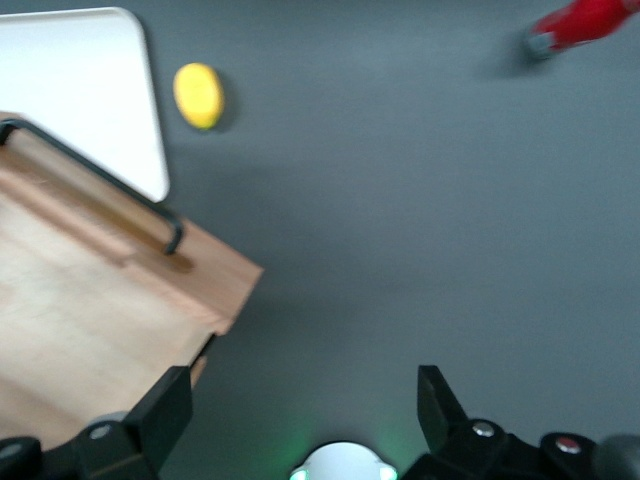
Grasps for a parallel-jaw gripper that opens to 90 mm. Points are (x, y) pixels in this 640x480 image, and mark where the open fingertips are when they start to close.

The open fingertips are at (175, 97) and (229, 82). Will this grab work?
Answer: Yes

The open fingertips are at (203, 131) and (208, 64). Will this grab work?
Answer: Yes

